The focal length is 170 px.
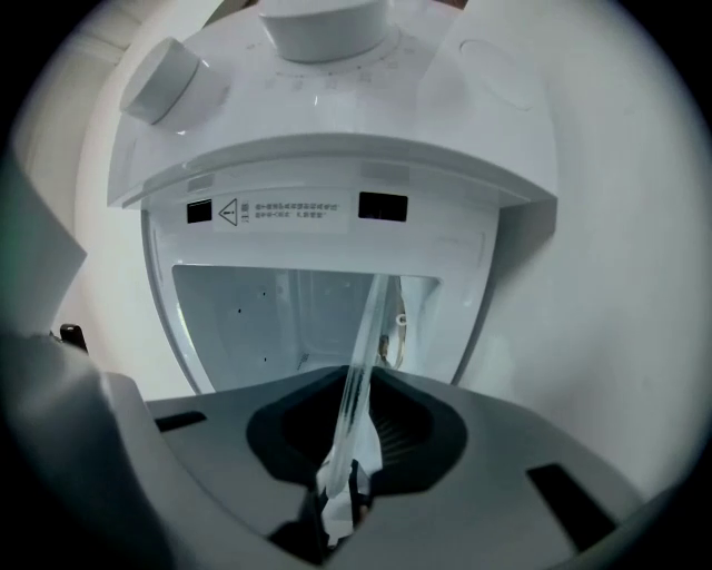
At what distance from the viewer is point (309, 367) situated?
35.3 cm

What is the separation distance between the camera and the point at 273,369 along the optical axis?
259 millimetres

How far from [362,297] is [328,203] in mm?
278

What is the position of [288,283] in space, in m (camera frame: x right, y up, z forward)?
(-0.130, -0.001, 0.304)

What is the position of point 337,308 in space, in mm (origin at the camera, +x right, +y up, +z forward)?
(-44, -57, 364)

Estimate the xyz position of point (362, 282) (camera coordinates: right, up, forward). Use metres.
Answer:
(0.008, 0.001, 0.345)

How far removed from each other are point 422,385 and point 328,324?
12.69 inches

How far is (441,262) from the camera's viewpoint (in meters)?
0.103

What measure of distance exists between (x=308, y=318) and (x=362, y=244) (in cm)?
31.1

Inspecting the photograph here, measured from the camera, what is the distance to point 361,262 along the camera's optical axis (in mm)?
100

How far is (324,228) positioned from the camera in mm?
96

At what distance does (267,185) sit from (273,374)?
0.293 m

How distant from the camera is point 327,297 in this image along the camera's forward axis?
0.354 m

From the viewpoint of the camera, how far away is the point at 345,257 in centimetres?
10.0

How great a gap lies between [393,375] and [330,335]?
1.044 ft

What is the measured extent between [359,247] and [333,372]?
75 mm

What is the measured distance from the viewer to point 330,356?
393 mm

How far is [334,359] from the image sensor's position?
38.7 cm
